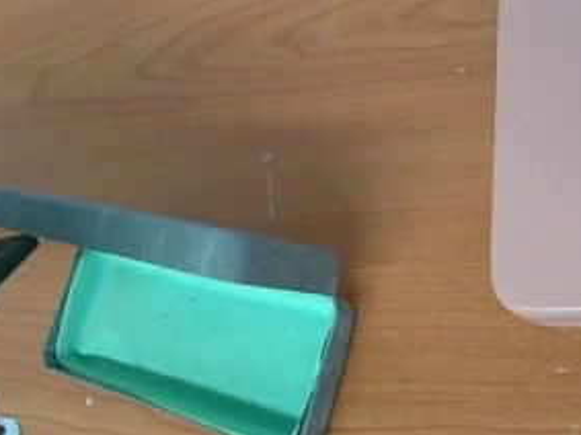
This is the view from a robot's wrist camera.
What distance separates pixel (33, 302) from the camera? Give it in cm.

45.4 centimeters.

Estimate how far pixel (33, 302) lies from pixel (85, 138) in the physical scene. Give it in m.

That's roughly 0.094 meters.

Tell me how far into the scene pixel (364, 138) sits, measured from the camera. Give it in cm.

That's 35.3 centimeters.

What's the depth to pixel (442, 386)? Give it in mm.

The depth is 302 millimeters.

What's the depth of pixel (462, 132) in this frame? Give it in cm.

Maybe 32.4 centimeters.

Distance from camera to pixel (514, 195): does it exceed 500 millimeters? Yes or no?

No

